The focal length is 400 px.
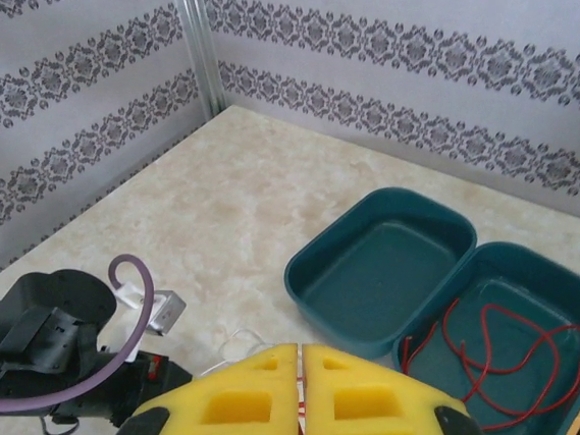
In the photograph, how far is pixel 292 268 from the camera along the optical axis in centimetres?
50.9

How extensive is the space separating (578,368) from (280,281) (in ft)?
1.186

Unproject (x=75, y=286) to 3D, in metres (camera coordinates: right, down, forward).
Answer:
(-0.165, 0.054, 0.309)

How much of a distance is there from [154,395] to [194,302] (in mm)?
206

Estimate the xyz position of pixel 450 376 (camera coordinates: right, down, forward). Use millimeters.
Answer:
(183, 181, 455)

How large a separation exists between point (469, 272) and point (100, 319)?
42.1 cm

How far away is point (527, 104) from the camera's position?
1.796 feet

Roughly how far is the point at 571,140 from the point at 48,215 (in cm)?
84.6

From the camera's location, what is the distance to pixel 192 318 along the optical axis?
0.543 m

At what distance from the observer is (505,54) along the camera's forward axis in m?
0.525

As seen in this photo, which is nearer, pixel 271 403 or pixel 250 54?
pixel 271 403

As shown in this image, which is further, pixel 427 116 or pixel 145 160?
pixel 145 160

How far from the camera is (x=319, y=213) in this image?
0.657 m

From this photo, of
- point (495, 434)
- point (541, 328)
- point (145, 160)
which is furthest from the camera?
point (145, 160)

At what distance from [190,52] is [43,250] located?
47.9 cm

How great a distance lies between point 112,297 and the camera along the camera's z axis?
331mm

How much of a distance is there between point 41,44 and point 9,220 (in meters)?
0.290

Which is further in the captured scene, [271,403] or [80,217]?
[80,217]

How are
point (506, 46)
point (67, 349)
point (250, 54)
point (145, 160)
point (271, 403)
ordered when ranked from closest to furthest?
point (271, 403)
point (67, 349)
point (506, 46)
point (250, 54)
point (145, 160)

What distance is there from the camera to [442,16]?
542 millimetres

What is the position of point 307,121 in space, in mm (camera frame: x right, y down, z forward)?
(36, -195, 817)

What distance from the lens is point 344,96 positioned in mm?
724

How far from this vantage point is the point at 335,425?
2.35 inches
